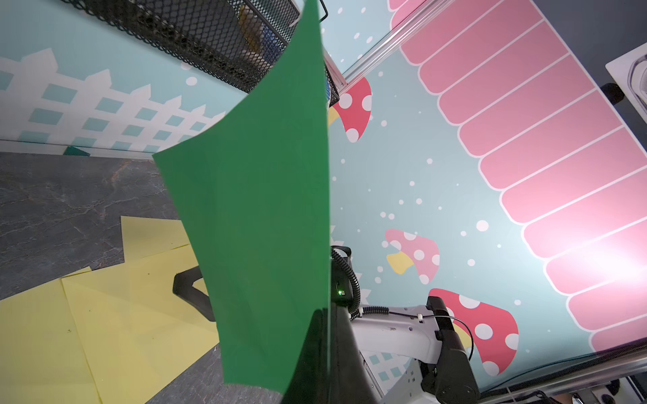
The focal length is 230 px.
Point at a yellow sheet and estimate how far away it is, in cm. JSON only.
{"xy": [149, 236], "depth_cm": 42.3}
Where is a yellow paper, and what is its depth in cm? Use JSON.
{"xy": [145, 334], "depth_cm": 34.5}
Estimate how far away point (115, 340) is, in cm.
31.5
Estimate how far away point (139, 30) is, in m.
0.171
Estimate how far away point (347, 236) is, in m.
0.792
